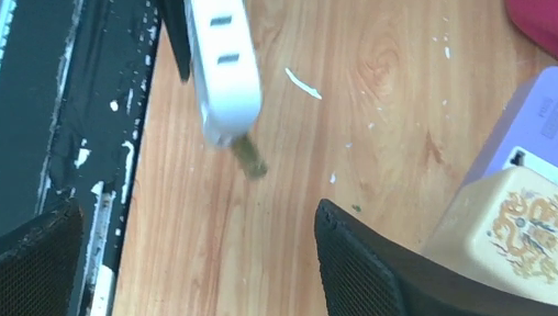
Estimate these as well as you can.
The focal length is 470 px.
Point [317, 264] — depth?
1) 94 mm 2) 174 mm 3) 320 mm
3
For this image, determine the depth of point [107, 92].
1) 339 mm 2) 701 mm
1
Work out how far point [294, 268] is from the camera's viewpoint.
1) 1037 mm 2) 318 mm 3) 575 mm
2
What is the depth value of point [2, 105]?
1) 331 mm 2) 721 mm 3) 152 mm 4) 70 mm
1
